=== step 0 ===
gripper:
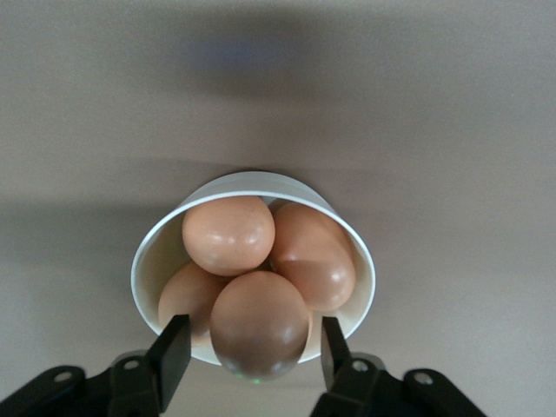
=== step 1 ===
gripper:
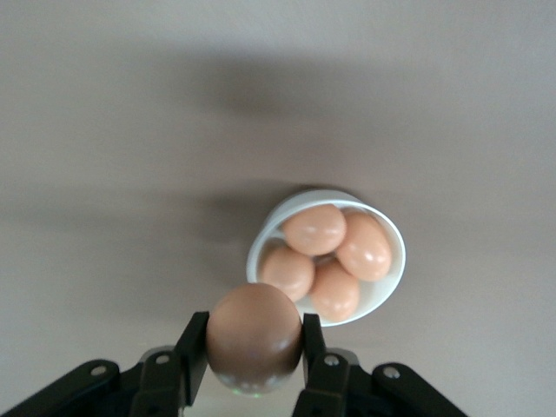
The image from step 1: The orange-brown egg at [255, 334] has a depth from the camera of 5 inches.
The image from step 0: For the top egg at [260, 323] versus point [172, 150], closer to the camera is the top egg at [260, 323].
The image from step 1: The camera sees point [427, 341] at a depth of 15 inches.
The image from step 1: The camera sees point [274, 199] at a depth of 11 inches.
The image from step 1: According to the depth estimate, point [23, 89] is 9 inches from the camera.
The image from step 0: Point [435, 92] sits 6 inches from the camera.
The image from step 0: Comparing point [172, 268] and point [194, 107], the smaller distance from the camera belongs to point [194, 107].
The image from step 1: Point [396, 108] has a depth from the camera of 10 inches.
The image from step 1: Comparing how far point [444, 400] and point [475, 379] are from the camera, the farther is point [475, 379].
